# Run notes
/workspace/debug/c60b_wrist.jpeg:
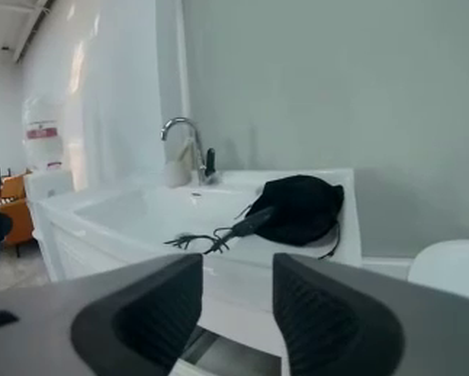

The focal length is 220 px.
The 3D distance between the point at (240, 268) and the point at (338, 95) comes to 69.3 centimetres.
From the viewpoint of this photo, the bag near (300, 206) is 43.3 centimetres away.
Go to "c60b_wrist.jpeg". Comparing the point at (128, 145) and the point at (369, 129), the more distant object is the point at (128, 145).
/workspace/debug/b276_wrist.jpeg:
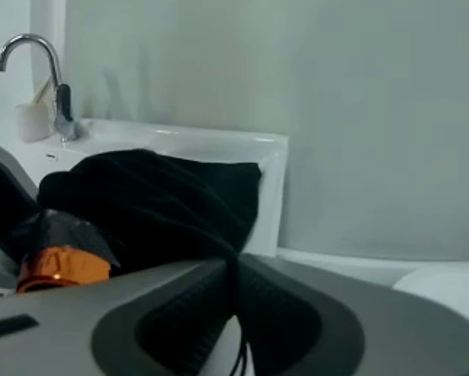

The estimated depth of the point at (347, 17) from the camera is 35.1 centimetres.
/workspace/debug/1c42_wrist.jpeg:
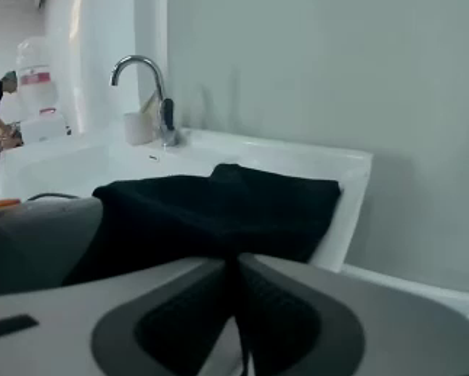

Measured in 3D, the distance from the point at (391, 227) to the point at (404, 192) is 10.0 centimetres.
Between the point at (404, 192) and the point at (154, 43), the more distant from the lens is the point at (154, 43).
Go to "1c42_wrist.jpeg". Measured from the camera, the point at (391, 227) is 49.9 centimetres away.
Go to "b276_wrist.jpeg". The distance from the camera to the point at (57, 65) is 36.4 centimetres.
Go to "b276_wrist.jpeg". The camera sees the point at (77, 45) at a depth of 54.3 centimetres.
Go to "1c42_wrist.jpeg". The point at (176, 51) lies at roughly 73.8 centimetres from the camera.
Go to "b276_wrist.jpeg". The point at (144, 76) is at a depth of 53.8 centimetres.
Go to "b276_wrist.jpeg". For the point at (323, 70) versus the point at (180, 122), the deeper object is the point at (180, 122).
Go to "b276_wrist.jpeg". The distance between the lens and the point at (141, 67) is 52.7 centimetres.
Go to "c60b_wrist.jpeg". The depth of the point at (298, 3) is 65.5 centimetres.
